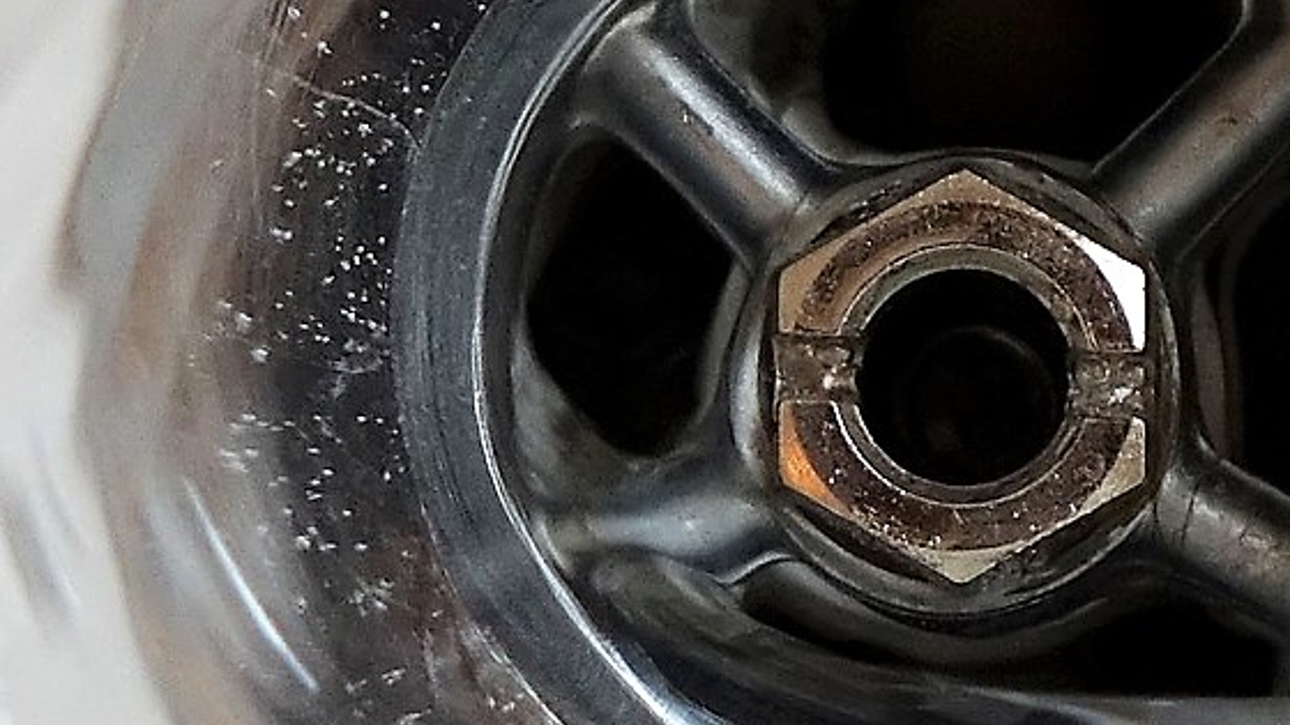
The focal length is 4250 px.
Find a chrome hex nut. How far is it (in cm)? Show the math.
Location: (1079, 355)
Endpoints: (938, 604), (1003, 173)
Apparent size = sqrt((1003 - 938)^2 + (604 - 173)^2) = 436 px
Real size ≈ 1.6 cm
Distance = focal length * real size / apparent size = 4250 * 1.6 / 436 = 15.6 cm
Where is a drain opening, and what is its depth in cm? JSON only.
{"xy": [975, 272], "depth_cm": 15.6}
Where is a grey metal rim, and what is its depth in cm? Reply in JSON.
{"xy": [765, 205], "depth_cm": 15.6}
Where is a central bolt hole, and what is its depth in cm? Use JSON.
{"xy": [961, 378], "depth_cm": 16.4}
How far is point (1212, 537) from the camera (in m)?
0.157
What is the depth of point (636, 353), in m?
0.161
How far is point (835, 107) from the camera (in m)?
0.160
